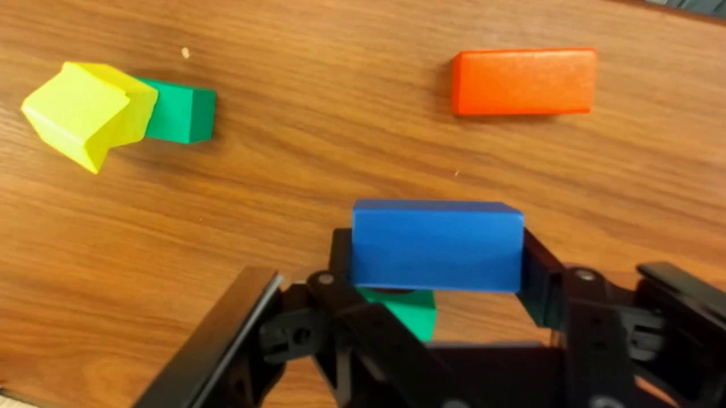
Question: What margin of depth does the spot at pixel [558, 190] have over the spot at pixel [548, 79]?
[A] 0.015 meters
[B] 0.025 meters
[C] 0.042 meters
[D] 0.071 meters
Answer: C

Question: I need to know which is nearer the camera, the spot at pixel [242, 369] or the blue block at [437, 249].
[A] the blue block at [437, 249]
[B] the spot at pixel [242, 369]
Answer: B

Question: please estimate depth for the spot at pixel [481, 190]
[A] 0.114 meters
[B] 0.238 meters
Answer: B

